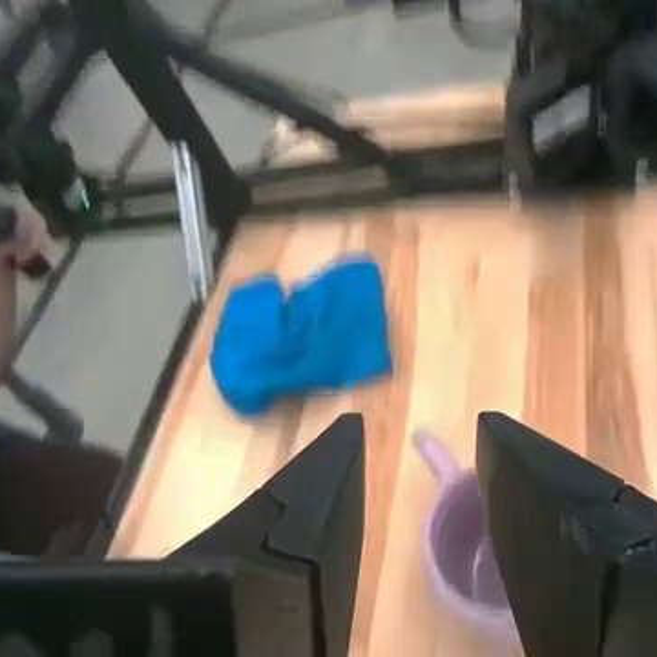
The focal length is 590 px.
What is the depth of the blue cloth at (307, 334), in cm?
52.0
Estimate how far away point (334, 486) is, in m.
0.074
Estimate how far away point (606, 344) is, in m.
0.447
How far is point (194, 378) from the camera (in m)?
0.556
